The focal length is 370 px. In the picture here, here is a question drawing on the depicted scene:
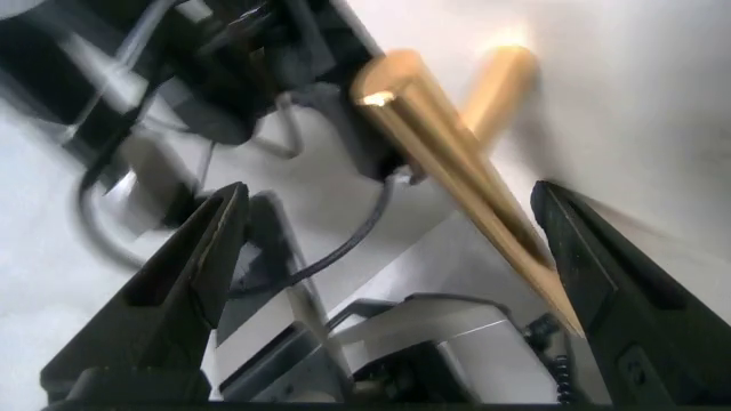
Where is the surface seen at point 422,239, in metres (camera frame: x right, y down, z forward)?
(0.150, 0.088, 0.950)

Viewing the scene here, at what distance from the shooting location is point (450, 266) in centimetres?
85.6

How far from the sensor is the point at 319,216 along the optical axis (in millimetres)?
835

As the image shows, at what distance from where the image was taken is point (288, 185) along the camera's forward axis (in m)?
0.770

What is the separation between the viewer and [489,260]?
0.803 meters

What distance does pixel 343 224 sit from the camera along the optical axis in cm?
86.2

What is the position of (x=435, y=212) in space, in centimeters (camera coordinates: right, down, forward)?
(17.5, 2.0, 90.2)

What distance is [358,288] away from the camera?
1.052 meters

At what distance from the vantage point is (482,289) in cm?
78.2

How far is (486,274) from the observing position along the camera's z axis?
789 mm

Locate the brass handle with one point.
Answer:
(458, 160)
